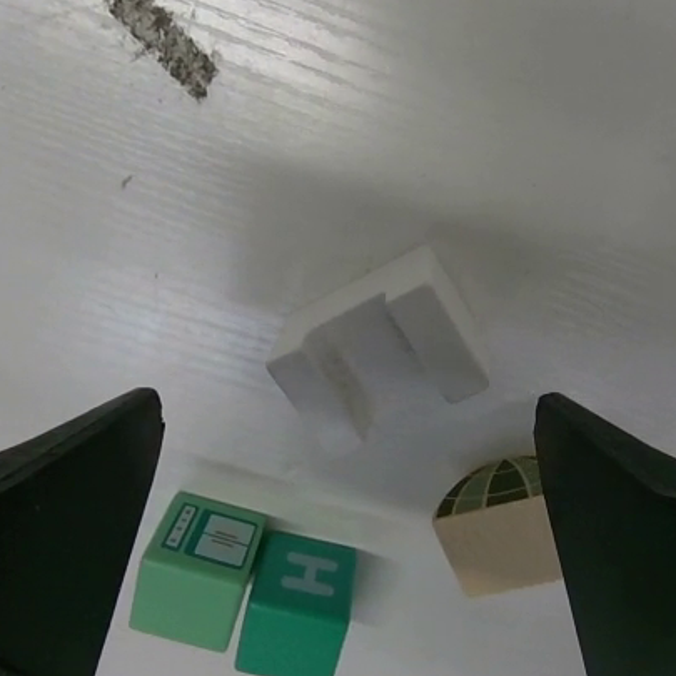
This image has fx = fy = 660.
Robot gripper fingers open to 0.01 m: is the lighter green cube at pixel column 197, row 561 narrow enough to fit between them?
No
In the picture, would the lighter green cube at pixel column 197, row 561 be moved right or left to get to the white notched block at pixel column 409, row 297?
Right
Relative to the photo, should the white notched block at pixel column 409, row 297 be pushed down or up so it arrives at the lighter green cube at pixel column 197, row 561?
Down
